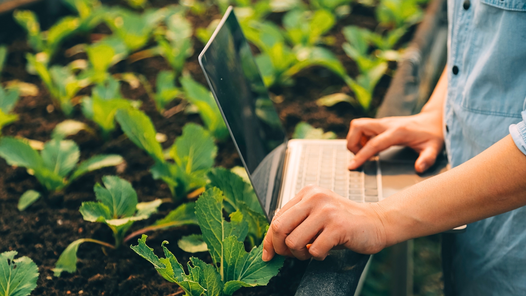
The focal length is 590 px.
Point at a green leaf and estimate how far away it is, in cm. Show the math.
Position in the image: (218, 224)
Opposite edges: (208, 189), (223, 277)
Apparent span = √((223 − 208)² + (277 − 189)²) = 89 px
Actual span ≈ 9.8 cm
Distance from the camera = focal length × actual span ÷ apparent span = 590 × 9.8 ÷ 89 = 65.0 cm
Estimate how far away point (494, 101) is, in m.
0.650
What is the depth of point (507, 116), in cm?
64.5
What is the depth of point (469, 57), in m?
0.678
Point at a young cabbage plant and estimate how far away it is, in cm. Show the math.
Position in the image: (108, 213)
Opposite edges: (54, 270), (134, 190)
Apparent span = √((134 − 54)² + (270 − 190)²) = 113 px
Actual span ≈ 14.1 cm
Distance from the camera = focal length × actual span ÷ apparent span = 590 × 14.1 ÷ 113 = 73.6 cm
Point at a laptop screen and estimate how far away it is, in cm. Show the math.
Position in the image: (246, 108)
Opposite edges: (221, 21), (271, 215)
Apparent span = √((271 − 221)² + (215 − 21)²) = 200 px
Actual span ≈ 23.3 cm
Distance from the camera = focal length × actual span ÷ apparent span = 590 × 23.3 ÷ 200 = 68.7 cm
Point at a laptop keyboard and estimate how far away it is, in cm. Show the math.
Position in the image: (336, 173)
Opposite edges: (299, 158), (377, 189)
Apparent span = √((377 − 299)² + (189 − 158)²) = 84 px
Actual span ≈ 10.6 cm
Distance from the camera = focal length × actual span ÷ apparent span = 590 × 10.6 ÷ 84 = 74.5 cm
